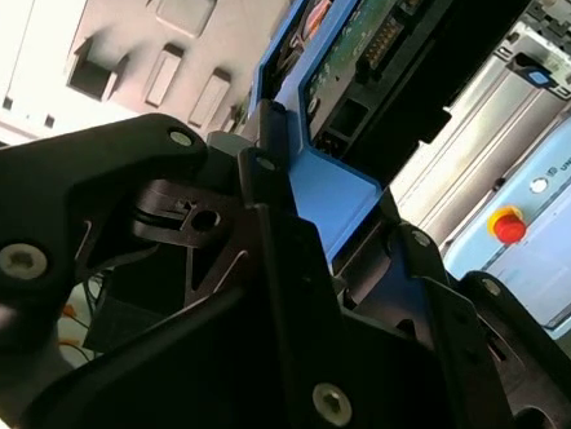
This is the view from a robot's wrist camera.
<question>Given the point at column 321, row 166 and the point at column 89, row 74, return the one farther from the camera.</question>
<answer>That's the point at column 89, row 74.</answer>
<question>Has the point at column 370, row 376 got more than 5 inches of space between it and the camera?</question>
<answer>no</answer>
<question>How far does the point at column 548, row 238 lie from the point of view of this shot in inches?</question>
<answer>Close to 21.5 inches.</answer>
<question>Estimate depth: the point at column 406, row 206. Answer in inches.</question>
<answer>Roughly 22.0 inches from the viewpoint.</answer>
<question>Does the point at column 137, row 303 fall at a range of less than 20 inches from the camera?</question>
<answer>no</answer>
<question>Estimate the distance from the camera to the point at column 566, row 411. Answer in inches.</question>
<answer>Around 3.8 inches.</answer>
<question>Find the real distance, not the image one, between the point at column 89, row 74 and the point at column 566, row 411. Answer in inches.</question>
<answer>Estimated: 17.3 inches.</answer>
